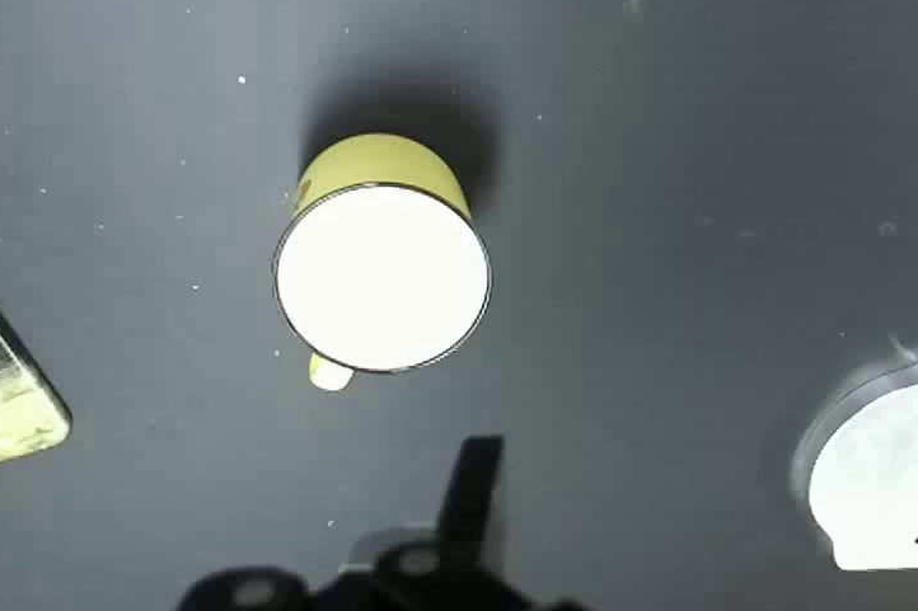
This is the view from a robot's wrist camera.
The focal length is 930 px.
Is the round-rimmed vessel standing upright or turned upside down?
Upright
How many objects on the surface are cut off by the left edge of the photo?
One object
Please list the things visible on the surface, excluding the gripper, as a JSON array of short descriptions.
["yellow mug with a dark rim", "yellowish object with a rounded corner, cut off at the left edge", "bright white object with a curved outline, cut off at the right edge"]
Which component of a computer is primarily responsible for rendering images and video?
The graphics processing unit
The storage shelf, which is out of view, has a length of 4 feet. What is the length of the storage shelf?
The storage shelf is 4 feet long.
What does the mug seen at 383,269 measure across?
9.1 centimeters.
